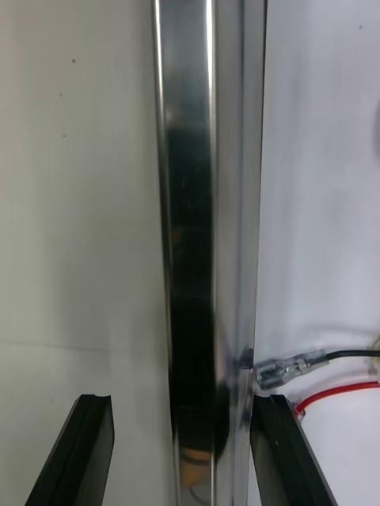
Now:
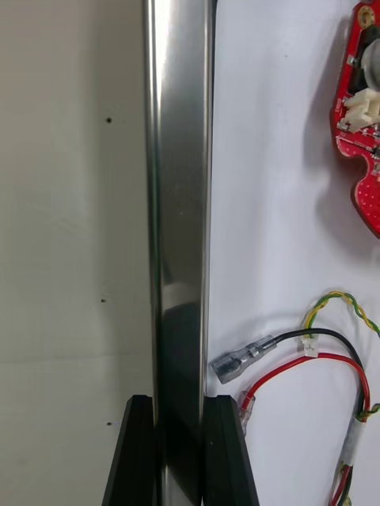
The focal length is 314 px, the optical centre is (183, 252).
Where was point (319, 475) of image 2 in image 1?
out of view
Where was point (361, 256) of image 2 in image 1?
out of view
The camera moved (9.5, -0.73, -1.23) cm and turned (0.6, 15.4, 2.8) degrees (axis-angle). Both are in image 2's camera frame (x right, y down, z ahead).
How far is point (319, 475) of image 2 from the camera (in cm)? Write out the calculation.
In image 1: out of view, so can't triangulate
Depth by eye ~ 16.9 cm
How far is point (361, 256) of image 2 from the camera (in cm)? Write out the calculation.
In image 1: out of view, so can't triangulate
Depth by eye ~ 13.3 cm
